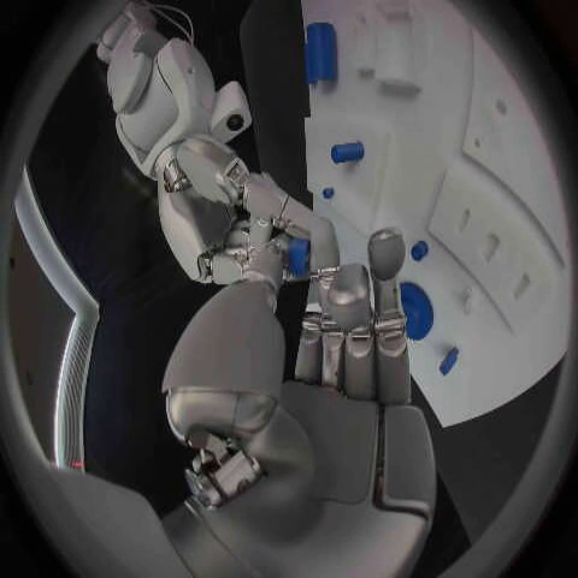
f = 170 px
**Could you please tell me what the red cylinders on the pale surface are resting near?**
The cylinders are actually blue, not red, and they rest near some white parts.

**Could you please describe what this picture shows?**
A grey robotic hand with metallic joints is seen from a wrist camera, beside a white surface with several blue parts on it and another robotic arm nearby.

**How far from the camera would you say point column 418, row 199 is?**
Somewhere near 12.3 centimeters.

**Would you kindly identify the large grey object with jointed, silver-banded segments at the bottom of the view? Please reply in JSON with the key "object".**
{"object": "robotic hand"}

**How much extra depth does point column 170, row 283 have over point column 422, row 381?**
Point column 170, row 283 is farther by 77.0 centimeters.

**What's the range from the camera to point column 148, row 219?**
Estimated at 93.2 centimeters.

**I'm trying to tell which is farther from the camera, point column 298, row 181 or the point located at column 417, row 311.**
Point column 298, row 181 is farther.

